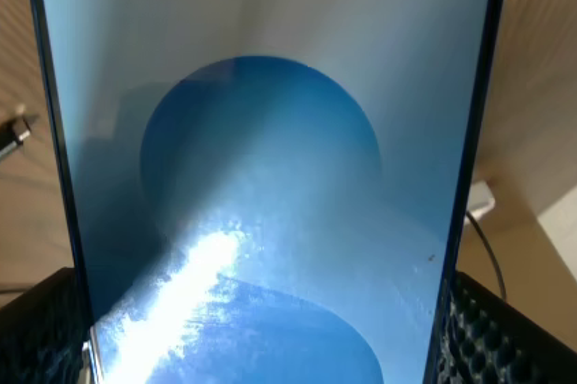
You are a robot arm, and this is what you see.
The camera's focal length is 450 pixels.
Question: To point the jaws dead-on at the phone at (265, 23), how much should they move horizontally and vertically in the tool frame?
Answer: right: 0.1 centimeters / up: 5.7 centimeters

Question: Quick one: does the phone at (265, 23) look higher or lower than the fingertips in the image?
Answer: higher

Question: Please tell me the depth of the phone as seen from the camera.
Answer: 7.1 centimeters

